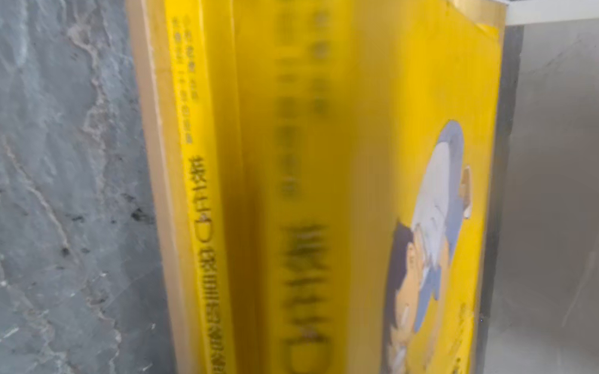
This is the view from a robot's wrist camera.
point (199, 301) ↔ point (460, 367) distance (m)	0.142
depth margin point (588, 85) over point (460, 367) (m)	0.114
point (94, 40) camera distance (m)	0.128
